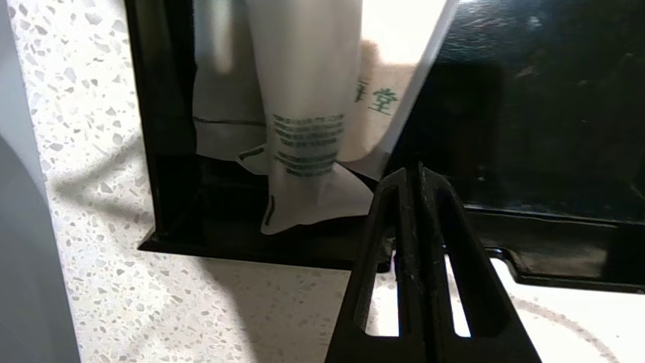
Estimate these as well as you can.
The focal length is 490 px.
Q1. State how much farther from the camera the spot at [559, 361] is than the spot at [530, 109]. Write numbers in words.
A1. six centimetres

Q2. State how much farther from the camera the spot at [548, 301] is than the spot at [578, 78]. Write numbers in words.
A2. five centimetres

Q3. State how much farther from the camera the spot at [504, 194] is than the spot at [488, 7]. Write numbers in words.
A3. three centimetres

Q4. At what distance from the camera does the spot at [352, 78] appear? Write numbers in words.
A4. fifteen centimetres

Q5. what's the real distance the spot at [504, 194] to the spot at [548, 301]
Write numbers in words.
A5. seven centimetres

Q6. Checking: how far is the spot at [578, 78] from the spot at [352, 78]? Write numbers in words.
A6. eight centimetres

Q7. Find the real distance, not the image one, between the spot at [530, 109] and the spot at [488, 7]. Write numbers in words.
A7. four centimetres

